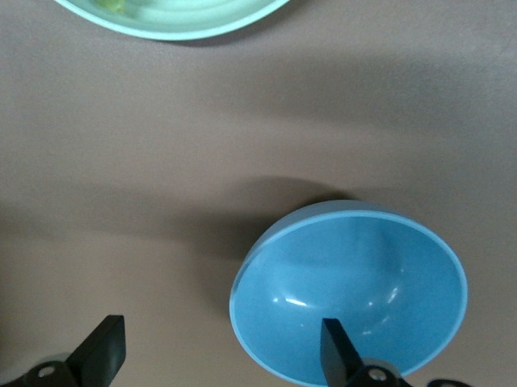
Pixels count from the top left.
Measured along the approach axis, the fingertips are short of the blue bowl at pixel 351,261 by 77mm.
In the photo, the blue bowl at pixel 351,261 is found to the right of the gripper.
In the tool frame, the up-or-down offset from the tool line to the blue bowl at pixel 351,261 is 18mm up.
